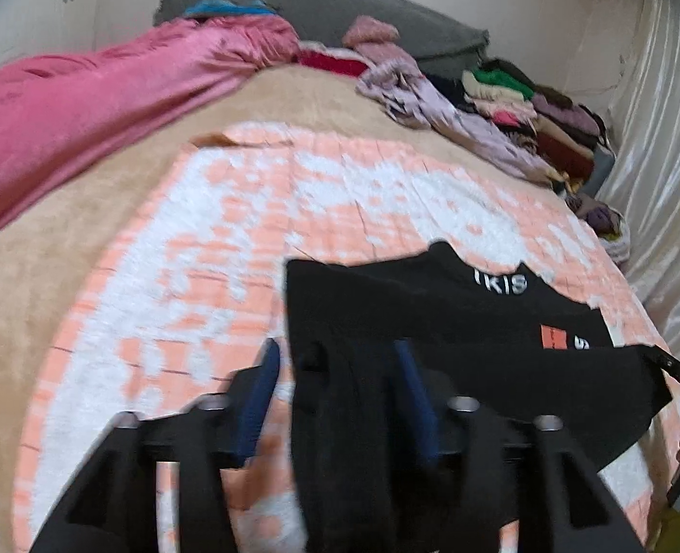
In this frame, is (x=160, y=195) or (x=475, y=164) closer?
(x=160, y=195)

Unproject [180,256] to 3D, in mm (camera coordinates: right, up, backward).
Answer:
(-128, 16, -215)

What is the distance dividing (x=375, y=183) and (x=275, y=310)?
257mm

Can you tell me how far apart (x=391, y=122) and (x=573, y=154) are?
1463mm

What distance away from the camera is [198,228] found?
9.55 inches

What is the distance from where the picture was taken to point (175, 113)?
1.422 feet

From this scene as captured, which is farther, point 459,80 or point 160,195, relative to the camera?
point 459,80

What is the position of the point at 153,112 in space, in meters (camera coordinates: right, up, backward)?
(-0.321, 0.282, -0.379)

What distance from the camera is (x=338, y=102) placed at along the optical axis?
0.727 meters

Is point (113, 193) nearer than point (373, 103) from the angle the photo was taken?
Yes

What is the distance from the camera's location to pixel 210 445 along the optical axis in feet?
0.200

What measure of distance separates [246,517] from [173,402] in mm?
76

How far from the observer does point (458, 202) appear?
0.419m

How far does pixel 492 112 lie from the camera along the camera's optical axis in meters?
1.299

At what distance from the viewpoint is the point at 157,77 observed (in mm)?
369

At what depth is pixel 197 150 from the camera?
34.7 cm

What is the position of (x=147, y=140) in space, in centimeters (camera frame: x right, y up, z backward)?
(-31.1, 22.0, -36.9)

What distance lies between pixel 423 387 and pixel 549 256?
0.455 metres

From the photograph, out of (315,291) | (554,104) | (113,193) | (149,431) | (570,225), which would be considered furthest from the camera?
(554,104)

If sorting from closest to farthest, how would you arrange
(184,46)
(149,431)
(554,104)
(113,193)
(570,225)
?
1. (149,431)
2. (113,193)
3. (184,46)
4. (570,225)
5. (554,104)

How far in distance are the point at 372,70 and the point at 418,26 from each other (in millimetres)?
1042

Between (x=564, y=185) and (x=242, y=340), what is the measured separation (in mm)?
1977

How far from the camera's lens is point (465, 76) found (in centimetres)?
149.1
